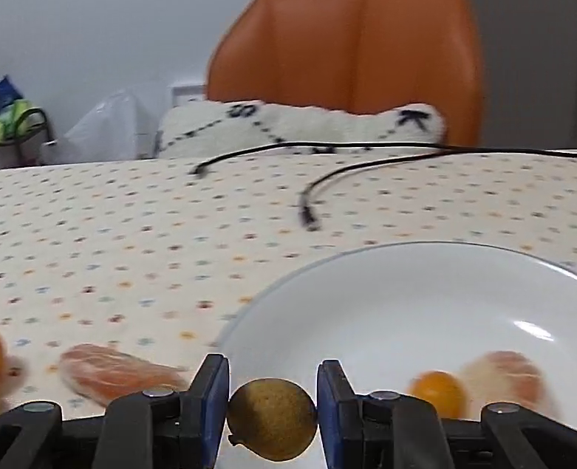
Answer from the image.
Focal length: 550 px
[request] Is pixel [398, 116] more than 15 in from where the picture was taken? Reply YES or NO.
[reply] YES.
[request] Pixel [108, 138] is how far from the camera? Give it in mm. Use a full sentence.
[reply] The camera sees pixel [108, 138] at a depth of 1630 mm.
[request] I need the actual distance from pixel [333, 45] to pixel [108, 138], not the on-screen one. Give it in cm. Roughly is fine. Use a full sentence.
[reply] The direct distance between pixel [333, 45] and pixel [108, 138] works out to 97 cm.
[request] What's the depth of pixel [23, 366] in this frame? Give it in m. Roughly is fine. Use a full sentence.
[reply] The z-distance from the camera to pixel [23, 366] is 0.29 m.
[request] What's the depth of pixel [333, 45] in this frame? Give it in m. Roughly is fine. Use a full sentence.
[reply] From the viewpoint of this photo, pixel [333, 45] is 0.89 m away.
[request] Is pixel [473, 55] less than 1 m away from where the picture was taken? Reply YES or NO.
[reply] YES.
